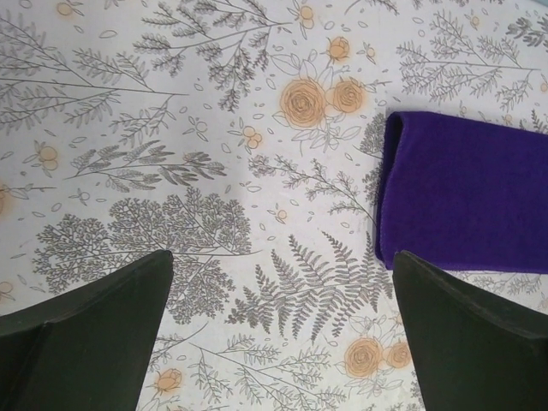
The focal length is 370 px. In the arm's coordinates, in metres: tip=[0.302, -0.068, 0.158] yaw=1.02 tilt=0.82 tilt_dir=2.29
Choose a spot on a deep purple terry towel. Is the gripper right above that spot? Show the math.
Deep purple terry towel: pixel (507, 199)
Where the gripper would land: (226, 216)
Offset right in the picture: about 0.281 m
Offset up in the picture: about 0.008 m
Picture right, in the arm's axes = (cos(yaw), sin(yaw)) = (cos(1.02), sin(1.02)) = (0.523, 0.852)
Picture up, in the arm's axes = (-sin(yaw), cos(yaw)) = (-0.852, 0.523)
Move = offset right * picture right + offset up * picture up = 0.281 * (0.523, 0.852) + 0.008 * (-0.852, 0.523) = (0.140, 0.244) m
Goal = tip + move = (0.302, -0.068) + (0.140, 0.244) = (0.442, 0.176) m
Length of the move = sqrt(0.140^2 + 0.244^2) = 0.281 m
Lined up (within 0.02 m)? 0.281 >= 0.02, so no
